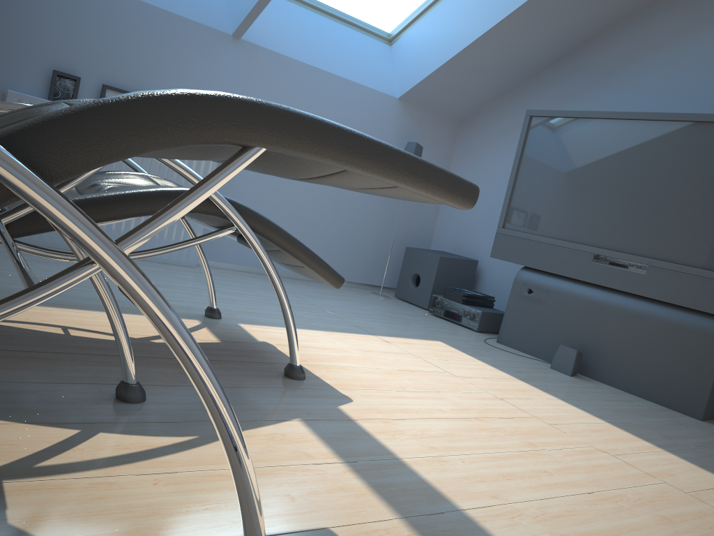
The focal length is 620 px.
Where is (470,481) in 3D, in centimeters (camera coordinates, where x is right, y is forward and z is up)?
(28, 154, -53)

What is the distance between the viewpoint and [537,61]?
14.5ft

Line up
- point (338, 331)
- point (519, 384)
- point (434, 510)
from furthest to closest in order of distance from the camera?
point (338, 331)
point (519, 384)
point (434, 510)

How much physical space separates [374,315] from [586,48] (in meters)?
2.36

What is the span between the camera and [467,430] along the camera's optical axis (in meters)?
1.94

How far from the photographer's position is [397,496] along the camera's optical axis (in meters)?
1.36

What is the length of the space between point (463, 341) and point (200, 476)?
2480 millimetres

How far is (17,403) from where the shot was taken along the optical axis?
139 centimetres

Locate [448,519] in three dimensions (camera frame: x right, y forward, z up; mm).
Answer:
(194, 1310, -532)

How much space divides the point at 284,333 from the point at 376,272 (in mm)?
2346

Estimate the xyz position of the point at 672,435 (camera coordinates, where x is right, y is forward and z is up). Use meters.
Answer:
(1.26, 2.47, -0.67)

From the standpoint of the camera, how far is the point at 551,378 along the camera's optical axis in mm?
3064

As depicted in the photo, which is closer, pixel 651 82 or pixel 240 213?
pixel 240 213

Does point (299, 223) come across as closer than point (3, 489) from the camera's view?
No

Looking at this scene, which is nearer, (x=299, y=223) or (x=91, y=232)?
(x=91, y=232)

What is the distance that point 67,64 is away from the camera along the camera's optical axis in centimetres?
348

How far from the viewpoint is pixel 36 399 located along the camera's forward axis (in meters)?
1.44

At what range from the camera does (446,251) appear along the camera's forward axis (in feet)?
16.7

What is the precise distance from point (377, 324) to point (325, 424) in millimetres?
1763

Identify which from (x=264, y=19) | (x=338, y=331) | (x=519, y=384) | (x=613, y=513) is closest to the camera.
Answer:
(x=613, y=513)

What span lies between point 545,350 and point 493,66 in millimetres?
2120

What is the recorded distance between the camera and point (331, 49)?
449 cm

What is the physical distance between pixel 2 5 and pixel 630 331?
3.70 metres
